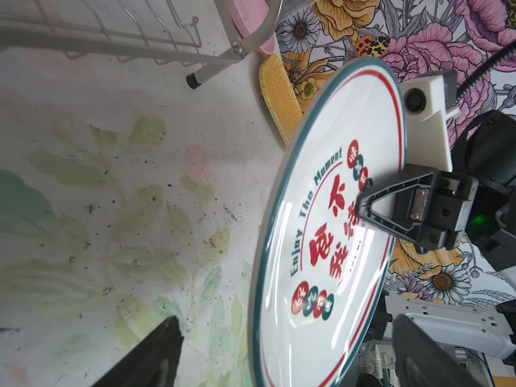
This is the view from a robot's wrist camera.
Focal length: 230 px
Query: Would swinging the camera right bring the rack near (x=79, y=30) closer to the middle of the image?
Result: No.
Query: Is the part of the rack near (x=79, y=30) lost if only the left half of the frame is kept?
Result: No.
